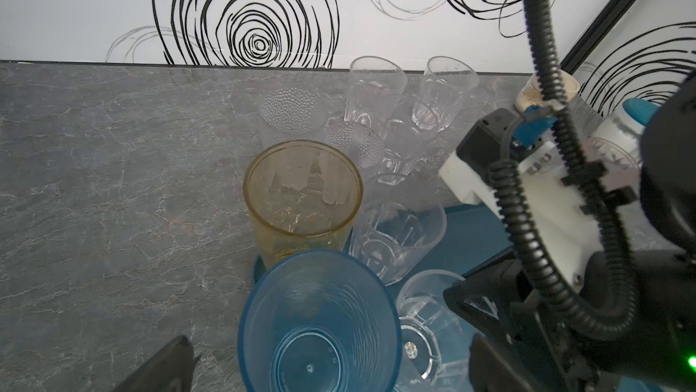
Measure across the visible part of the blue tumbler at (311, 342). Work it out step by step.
True size ~ 8.1 cm
Edges: (238, 342), (401, 342)
Size in pixels = 401 - 238 = 163 px
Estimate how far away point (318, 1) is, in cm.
51.1
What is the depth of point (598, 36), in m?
0.667
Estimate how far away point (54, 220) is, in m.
0.301
